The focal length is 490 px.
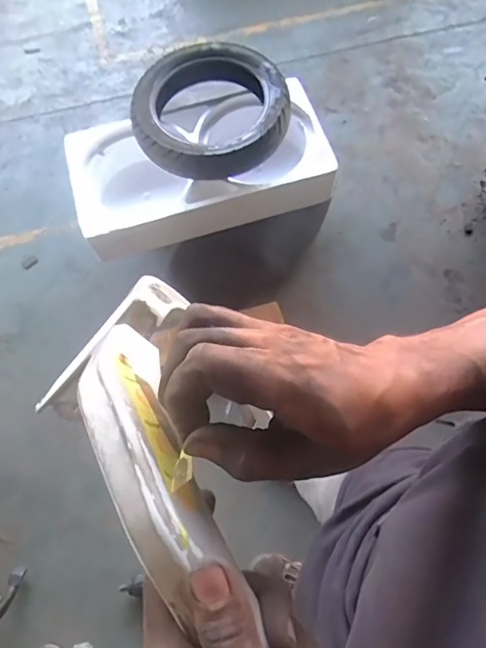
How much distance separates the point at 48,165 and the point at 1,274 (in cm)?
54.4

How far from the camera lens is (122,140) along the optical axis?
1375 millimetres

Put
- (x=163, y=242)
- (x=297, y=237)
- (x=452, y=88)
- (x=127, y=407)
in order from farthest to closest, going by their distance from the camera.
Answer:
(x=452, y=88), (x=297, y=237), (x=163, y=242), (x=127, y=407)

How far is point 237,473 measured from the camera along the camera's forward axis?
0.719 feet

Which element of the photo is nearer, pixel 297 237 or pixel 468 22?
pixel 297 237

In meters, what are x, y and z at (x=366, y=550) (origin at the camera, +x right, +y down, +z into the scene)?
(0.116, 0.214, 0.459)

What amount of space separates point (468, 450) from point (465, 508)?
0.142 ft

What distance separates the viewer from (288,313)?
157.1cm

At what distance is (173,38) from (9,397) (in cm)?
165.9

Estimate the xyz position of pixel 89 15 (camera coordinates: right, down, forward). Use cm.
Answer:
(-72.3, -145.6, 230.2)

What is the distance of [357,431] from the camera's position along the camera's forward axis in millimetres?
224

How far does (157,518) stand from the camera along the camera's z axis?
0.208 meters

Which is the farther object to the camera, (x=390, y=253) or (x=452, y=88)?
(x=452, y=88)

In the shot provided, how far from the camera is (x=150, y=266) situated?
140.2 cm

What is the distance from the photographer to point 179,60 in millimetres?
1395

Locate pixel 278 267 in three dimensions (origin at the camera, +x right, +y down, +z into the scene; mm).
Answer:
(113, -180, 1552)

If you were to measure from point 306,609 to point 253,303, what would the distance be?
1161mm

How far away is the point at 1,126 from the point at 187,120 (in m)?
0.951

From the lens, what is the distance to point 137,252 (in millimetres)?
1369

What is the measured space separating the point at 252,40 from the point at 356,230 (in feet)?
3.330

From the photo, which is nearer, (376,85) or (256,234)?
(256,234)

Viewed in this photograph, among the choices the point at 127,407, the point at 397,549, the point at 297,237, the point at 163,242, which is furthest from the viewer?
the point at 297,237

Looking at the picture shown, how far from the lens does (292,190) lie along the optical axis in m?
1.306
